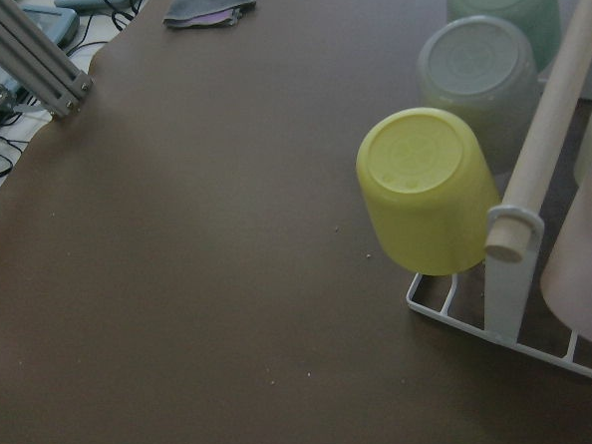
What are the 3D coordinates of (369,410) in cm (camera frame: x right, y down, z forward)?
(5.0, 12.9, 32.0)

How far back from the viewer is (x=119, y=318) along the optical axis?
1.392ft

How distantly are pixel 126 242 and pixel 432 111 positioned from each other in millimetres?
347

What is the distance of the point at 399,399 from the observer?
31.7 centimetres

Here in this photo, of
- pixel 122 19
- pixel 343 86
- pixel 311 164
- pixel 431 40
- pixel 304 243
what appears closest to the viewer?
pixel 431 40

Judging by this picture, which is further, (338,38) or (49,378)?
(338,38)

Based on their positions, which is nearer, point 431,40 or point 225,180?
point 431,40

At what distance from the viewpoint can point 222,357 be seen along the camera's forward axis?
1.224 ft

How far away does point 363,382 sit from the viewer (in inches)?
12.99

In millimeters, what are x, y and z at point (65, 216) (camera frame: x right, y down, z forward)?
(-259, -7, 516)

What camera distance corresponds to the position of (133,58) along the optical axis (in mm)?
629

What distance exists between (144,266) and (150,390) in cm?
11.9

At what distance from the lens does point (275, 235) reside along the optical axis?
41.4 centimetres

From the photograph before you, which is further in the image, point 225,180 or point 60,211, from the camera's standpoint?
point 60,211

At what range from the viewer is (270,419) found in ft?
1.108

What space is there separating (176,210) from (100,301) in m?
0.114

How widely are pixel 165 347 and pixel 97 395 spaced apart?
72 millimetres

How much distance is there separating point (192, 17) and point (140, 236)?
32.7cm

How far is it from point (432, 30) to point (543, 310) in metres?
0.304

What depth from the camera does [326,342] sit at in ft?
1.155

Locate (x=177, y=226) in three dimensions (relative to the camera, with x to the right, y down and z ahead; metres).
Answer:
(-0.117, 0.005, 0.456)

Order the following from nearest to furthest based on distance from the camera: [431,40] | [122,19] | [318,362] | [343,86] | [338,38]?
[431,40] → [318,362] → [343,86] → [338,38] → [122,19]

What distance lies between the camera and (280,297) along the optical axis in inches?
15.07
